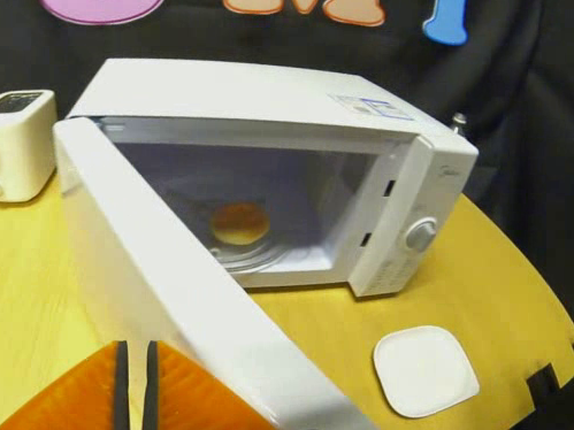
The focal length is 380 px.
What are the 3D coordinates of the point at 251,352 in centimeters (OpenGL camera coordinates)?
(-0.9, -5.6, -12.5)

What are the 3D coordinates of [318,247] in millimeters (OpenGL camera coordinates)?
(40, -46, -462)

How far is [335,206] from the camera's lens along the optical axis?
17.79 inches

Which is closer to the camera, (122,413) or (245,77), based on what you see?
(122,413)

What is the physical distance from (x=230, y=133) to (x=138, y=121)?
75 mm

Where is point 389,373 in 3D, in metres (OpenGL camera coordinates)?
(0.135, -0.198, -0.379)

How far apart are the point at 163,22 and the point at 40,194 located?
438 millimetres

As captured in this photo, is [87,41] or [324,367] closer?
[324,367]

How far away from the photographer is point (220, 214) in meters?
0.448

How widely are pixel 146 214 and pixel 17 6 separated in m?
0.704

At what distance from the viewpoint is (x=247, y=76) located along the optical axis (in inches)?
16.25

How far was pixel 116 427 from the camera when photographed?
0.254 feet

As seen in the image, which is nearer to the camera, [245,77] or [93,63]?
[245,77]

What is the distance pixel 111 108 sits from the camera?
0.260 metres

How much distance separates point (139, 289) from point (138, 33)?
647 millimetres

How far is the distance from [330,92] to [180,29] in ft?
1.287

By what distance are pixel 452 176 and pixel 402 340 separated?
0.221 metres

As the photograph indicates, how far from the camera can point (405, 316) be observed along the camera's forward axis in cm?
46.8

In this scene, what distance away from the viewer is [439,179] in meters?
0.366

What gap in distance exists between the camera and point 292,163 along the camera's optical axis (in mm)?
591

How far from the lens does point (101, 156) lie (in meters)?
0.208

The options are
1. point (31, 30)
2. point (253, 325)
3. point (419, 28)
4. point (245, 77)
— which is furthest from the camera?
point (419, 28)

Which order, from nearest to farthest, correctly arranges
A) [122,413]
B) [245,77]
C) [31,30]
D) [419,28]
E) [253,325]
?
[122,413]
[253,325]
[245,77]
[31,30]
[419,28]
